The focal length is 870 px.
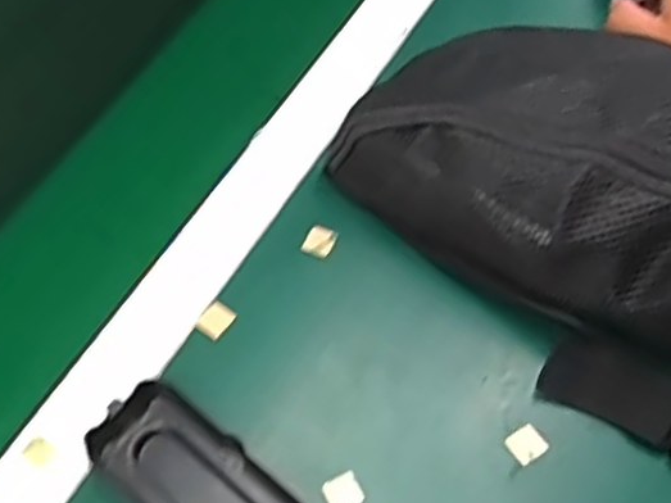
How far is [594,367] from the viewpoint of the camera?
0.425 meters

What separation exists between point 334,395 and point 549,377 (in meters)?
0.110

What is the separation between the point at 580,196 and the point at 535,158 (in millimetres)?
28

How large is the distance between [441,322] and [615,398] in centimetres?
9.6

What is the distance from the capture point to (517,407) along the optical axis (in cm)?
43.3

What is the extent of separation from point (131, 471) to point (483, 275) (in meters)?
0.201

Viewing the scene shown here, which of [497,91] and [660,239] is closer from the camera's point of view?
[660,239]

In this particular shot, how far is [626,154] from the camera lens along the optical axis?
0.407 meters

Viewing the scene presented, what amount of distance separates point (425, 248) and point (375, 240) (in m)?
0.030

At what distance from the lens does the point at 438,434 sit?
16.79 inches

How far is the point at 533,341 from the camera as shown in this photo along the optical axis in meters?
0.438

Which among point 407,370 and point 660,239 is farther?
point 407,370

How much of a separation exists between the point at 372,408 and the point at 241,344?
7.7cm

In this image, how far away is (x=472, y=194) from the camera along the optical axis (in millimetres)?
433

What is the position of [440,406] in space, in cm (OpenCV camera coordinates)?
(5.3, 7.8, 43.7)

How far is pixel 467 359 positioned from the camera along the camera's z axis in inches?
17.69

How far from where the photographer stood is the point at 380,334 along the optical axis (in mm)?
463

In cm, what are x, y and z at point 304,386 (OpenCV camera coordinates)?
(-1.6, 7.0, 44.9)

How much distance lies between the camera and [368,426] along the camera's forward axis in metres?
0.435

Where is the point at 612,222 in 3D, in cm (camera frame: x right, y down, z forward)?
(13.0, -1.4, 40.3)
